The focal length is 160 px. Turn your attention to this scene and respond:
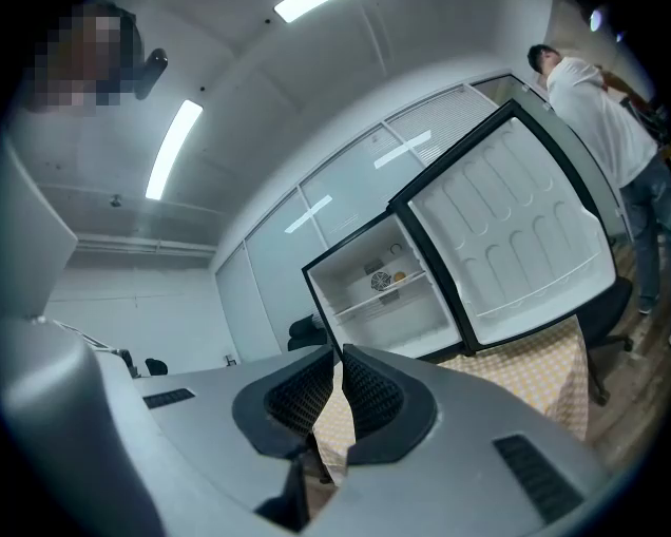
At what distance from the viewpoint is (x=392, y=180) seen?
3.877 ft

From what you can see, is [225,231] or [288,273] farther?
[225,231]

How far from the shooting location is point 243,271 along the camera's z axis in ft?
6.734

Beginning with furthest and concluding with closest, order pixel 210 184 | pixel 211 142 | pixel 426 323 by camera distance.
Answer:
pixel 210 184 > pixel 211 142 > pixel 426 323

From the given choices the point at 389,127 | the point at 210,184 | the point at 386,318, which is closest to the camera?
the point at 386,318

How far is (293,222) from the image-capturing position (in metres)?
1.631

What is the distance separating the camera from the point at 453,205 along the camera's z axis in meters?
0.299

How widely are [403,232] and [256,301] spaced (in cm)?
195.6

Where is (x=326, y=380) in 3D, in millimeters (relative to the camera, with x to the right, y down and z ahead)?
(-6, 71, 90)

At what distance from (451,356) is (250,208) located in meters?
2.473

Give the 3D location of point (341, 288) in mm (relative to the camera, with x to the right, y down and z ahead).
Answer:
(27, 93, 731)

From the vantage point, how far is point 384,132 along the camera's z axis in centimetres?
119.2

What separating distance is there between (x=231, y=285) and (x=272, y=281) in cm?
100.7

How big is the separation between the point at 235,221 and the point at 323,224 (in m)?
1.607

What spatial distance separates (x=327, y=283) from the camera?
2.173 feet

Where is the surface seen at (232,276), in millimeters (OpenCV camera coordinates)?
(-1574, 131, 2204)

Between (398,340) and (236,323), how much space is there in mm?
2429

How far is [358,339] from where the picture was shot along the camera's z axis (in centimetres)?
62.6

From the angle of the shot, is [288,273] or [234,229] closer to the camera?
[288,273]

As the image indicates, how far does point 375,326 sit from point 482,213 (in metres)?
0.580

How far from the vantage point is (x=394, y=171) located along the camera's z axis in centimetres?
117.4

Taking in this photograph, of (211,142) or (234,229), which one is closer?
(211,142)

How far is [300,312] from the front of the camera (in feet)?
5.161
